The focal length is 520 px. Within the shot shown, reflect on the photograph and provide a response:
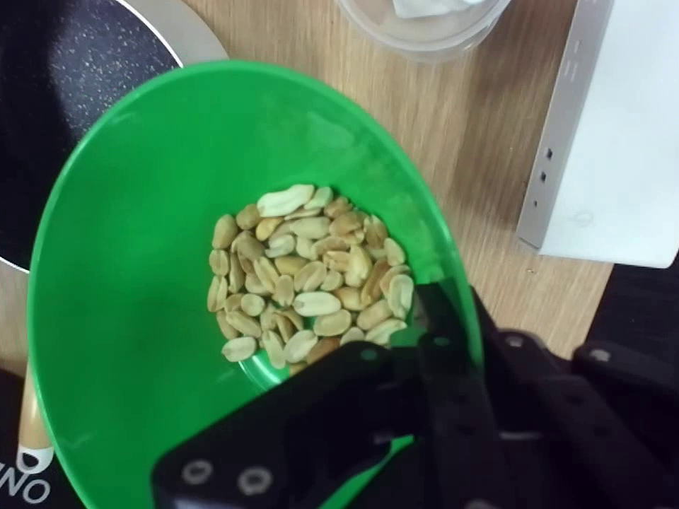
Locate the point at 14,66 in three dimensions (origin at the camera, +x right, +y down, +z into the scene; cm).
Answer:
(-20.0, -11.6, 32.8)

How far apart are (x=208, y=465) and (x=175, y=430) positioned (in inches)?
5.91

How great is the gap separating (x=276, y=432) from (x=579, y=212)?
0.809ft

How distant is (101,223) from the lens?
0.661ft

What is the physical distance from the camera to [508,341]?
0.13 meters

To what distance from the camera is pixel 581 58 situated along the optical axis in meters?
0.27

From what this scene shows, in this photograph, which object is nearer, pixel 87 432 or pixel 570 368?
pixel 570 368

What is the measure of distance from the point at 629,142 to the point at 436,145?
0.11 m

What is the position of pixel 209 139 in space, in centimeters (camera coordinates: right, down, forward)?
(-4.7, -4.2, 19.0)

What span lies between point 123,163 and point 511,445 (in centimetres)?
15.9

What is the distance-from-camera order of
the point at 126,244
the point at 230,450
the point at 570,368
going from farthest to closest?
1. the point at 126,244
2. the point at 570,368
3. the point at 230,450

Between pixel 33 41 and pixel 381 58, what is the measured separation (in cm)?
21.0

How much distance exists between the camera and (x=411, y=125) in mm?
333

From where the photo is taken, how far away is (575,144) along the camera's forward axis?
0.887 ft

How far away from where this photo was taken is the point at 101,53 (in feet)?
1.05

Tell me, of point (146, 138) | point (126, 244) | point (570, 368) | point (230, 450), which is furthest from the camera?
point (126, 244)

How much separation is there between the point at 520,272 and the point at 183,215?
9.98 inches

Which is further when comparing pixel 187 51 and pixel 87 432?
pixel 187 51

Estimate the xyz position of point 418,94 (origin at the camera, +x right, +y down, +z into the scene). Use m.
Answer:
(0.049, -0.100, 0.323)

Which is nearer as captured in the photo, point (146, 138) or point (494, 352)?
point (494, 352)

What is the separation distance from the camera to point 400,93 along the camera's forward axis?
0.32m

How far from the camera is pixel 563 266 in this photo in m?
0.38

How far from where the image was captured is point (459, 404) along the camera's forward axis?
3.71 inches
